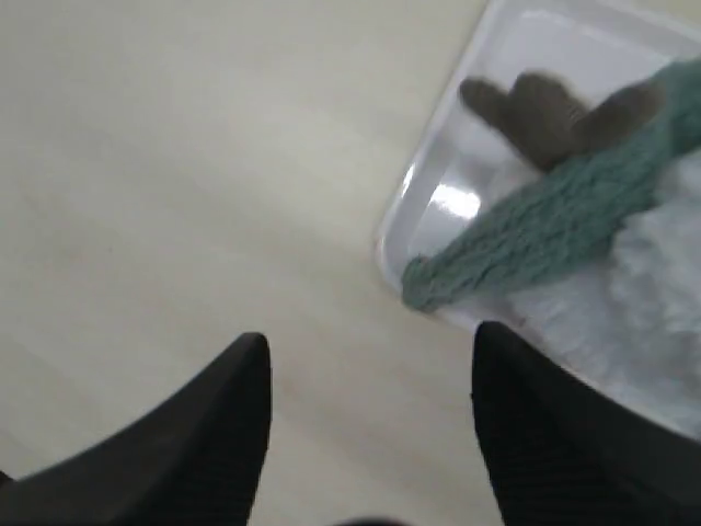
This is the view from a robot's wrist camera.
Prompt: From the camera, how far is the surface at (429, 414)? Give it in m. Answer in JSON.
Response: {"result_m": 0.305}

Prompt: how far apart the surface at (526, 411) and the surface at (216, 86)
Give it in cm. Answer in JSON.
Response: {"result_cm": 29.2}

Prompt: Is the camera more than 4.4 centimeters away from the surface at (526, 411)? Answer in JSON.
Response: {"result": true}

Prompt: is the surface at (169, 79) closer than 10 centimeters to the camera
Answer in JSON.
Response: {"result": false}

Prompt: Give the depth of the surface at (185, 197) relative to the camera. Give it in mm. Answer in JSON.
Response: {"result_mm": 330}

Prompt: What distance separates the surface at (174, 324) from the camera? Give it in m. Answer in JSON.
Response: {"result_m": 0.329}

